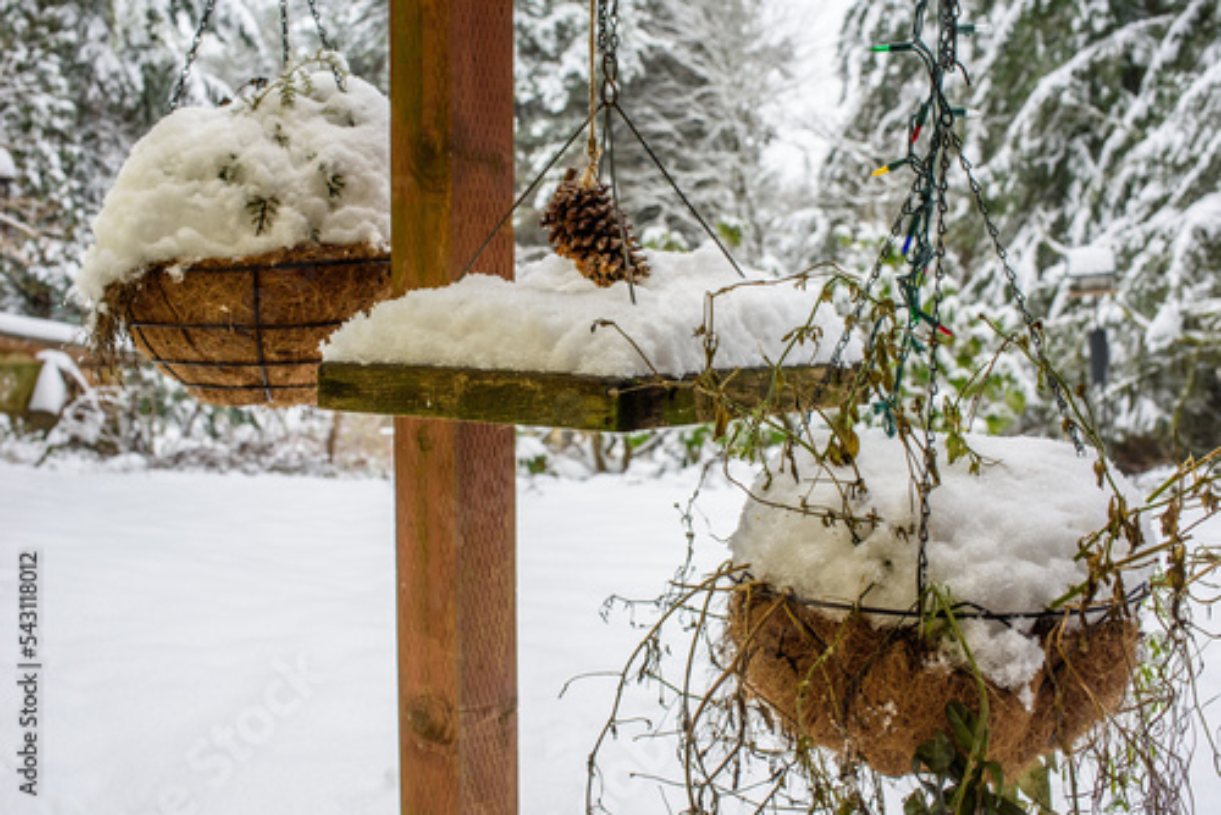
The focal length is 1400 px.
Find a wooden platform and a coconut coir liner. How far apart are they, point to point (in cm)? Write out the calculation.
Wooden platform: pixel (567, 396), depth ~ 105.4 cm
Coconut coir liner: pixel (919, 684), depth ~ 101.4 cm
Gap in the image plane ~ 33.1 cm
Depth gap = 105.4 - 101.4 = 4.0 cm
Distance = sqrt(gap in the image plane**2 + depth gap**2) = sqrt(33.1**2 + 4.0**2) = 33.3 cm
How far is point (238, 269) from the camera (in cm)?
143.7
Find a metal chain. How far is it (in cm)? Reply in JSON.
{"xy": [1019, 296], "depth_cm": 115.2}
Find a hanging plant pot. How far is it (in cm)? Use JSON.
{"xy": [875, 628], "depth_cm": 103.2}
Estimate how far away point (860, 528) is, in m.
1.051
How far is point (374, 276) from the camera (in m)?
1.487
